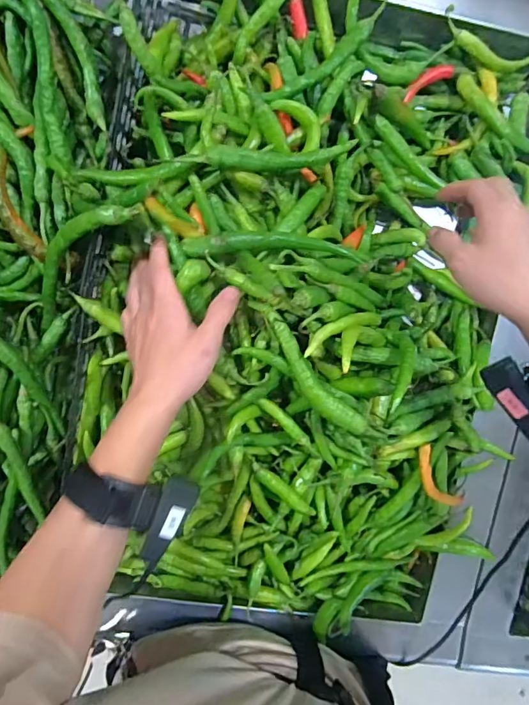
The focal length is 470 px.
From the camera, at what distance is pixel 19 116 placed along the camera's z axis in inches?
18.46

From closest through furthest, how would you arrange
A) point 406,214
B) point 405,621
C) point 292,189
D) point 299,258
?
1. point 299,258
2. point 292,189
3. point 406,214
4. point 405,621

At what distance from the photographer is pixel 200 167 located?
46.4 cm

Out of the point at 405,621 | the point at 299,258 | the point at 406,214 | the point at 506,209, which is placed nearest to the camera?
the point at 506,209

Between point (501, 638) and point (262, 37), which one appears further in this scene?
point (501, 638)

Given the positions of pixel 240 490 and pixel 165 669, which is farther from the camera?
pixel 240 490

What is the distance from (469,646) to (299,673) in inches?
12.10

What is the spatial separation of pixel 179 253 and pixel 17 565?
286mm

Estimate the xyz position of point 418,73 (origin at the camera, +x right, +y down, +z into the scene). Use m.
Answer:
(0.168, -0.305, 0.512)

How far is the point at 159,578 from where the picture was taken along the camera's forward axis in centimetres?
59.8

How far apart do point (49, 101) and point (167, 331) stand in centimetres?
26.1

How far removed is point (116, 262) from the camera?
50.8cm

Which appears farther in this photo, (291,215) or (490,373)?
(291,215)

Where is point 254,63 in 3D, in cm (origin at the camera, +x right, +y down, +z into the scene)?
(-1.0, -30.6, 49.7)

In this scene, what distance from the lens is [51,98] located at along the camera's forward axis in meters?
0.45

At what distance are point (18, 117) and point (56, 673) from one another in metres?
0.49

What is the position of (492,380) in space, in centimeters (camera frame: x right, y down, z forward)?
(18.7, 2.3, 38.4)

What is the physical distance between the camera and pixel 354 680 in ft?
1.72

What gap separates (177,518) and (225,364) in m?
0.14

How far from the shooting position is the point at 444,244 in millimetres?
395

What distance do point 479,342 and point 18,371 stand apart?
1.729ft

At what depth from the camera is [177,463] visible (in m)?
0.50

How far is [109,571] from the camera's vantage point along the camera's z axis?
364 millimetres
